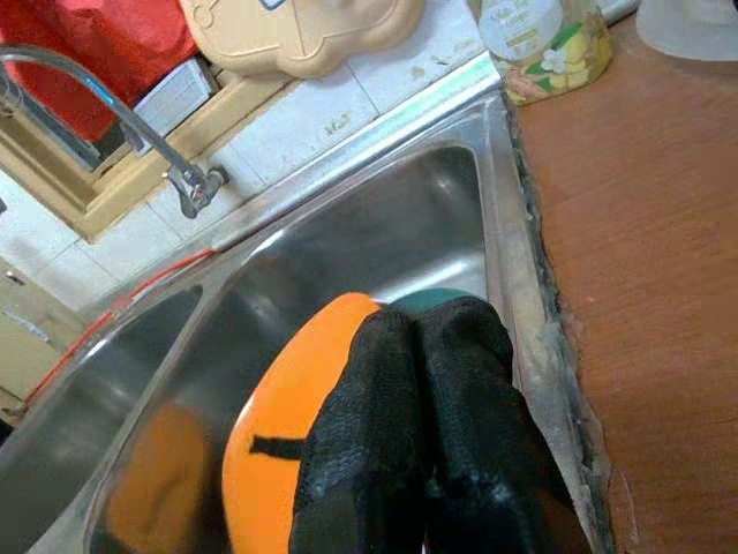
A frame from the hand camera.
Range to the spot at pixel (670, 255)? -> 7.7 inches.
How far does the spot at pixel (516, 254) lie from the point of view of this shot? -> 9.8 inches.
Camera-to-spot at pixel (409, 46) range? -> 19.3 inches.
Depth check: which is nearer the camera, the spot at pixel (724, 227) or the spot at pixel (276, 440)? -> The spot at pixel (724, 227).
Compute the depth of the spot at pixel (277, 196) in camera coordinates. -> 23.9 inches.
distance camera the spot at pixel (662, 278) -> 7.4 inches.
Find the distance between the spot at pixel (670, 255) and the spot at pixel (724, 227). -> 0.9 inches.
